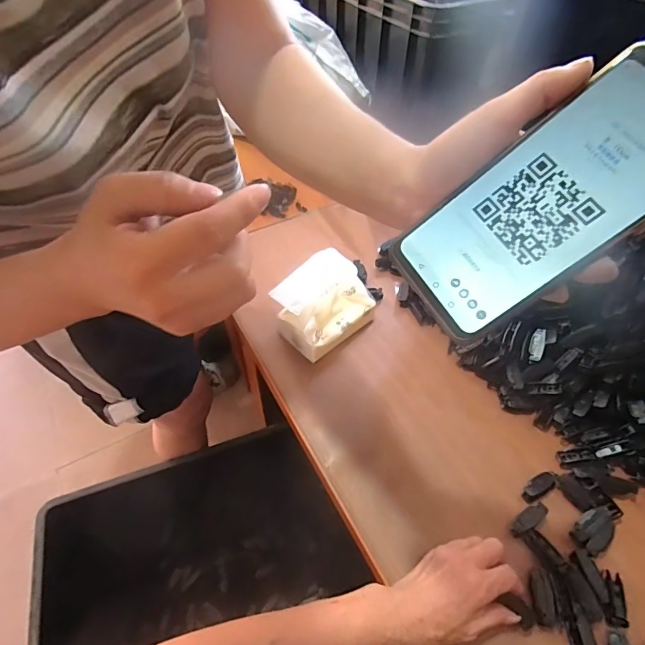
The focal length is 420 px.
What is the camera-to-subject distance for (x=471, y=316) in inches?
9.20

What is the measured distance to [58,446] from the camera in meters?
1.179

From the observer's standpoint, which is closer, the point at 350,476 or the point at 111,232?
the point at 111,232

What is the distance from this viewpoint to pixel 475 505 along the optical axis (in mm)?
497

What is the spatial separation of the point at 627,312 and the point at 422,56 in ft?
2.082

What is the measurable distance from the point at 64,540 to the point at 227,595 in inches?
14.19

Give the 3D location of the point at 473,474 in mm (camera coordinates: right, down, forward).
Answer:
(189, 190, 520)

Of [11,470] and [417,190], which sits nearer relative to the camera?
[417,190]

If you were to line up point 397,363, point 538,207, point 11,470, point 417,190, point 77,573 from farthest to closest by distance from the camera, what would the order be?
point 11,470 → point 77,573 → point 397,363 → point 417,190 → point 538,207

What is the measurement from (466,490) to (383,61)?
2.961 ft

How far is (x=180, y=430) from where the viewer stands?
74.1 cm

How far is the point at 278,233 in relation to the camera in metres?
0.839

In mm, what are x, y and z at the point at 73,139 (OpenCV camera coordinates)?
(-164, -121, 274)

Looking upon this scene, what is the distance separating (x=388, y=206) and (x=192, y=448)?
72.3cm

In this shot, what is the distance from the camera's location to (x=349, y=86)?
1.009 metres

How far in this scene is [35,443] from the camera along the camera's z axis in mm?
1193

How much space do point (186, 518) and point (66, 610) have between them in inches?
10.53

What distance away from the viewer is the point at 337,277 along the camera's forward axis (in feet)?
2.046

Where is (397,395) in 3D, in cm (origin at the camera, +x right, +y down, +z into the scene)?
(10.6, 10.4, 58.8)

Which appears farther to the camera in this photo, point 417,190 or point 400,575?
point 400,575

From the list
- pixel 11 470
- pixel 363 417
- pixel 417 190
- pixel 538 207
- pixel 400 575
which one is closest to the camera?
pixel 538 207

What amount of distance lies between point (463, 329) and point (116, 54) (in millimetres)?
306

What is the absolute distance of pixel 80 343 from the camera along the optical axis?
0.464 m
